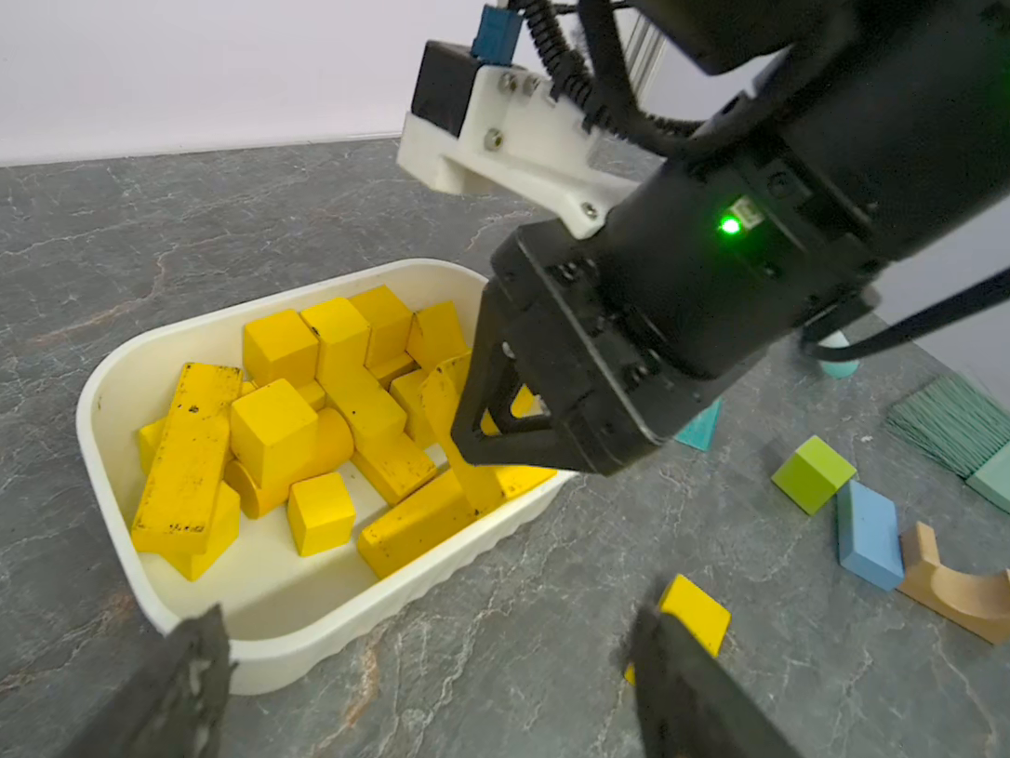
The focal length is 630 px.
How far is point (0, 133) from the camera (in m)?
0.504
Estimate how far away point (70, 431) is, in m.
0.336
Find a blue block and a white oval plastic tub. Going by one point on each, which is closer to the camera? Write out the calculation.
Blue block: pixel (862, 508), depth ≈ 39.3 cm
White oval plastic tub: pixel (298, 605), depth ≈ 29.2 cm
Compare the depths: 29.2 < 39.3
Closer to the camera: white oval plastic tub
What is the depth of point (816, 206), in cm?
13.4
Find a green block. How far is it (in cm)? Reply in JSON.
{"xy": [818, 470], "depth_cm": 39.2}
